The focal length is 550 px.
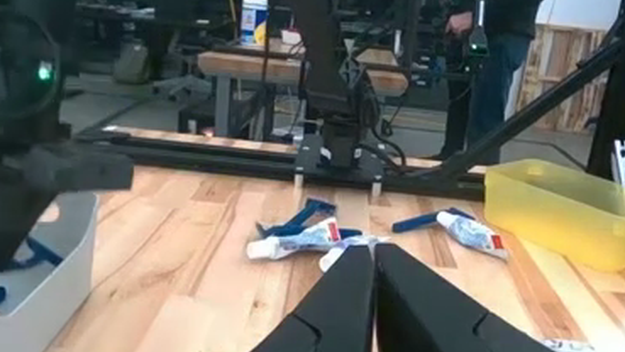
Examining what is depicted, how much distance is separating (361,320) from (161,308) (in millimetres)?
406

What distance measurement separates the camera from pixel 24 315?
33.7 centimetres

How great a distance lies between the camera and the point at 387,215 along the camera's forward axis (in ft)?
2.25

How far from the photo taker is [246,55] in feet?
6.90

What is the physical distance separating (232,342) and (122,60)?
3.80 metres

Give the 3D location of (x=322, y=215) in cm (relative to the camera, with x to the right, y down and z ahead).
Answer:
(1.3, 4.8, 65.8)

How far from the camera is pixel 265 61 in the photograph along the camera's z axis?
6.863 feet

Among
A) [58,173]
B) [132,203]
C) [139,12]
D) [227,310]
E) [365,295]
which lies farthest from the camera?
[139,12]

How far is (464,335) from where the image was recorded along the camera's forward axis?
6.8 cm

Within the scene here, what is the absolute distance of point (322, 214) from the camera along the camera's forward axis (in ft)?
2.16

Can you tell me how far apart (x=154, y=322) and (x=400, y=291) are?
382 millimetres

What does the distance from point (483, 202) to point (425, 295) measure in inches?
28.12

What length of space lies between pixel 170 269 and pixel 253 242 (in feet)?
0.28

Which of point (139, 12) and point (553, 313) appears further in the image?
point (139, 12)

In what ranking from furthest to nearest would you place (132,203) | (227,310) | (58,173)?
(132,203), (227,310), (58,173)

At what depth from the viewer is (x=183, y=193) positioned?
2.290ft

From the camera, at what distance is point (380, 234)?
626 millimetres

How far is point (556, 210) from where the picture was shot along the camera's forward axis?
61.9cm

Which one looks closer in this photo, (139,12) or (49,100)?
(49,100)

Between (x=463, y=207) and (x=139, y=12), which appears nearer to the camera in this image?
(x=463, y=207)

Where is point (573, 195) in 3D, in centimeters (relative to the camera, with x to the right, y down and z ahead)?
(33.6, 2.5, 69.5)

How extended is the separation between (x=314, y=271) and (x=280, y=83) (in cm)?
166.6

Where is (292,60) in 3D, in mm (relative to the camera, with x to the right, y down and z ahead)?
(-76, -445, 2102)
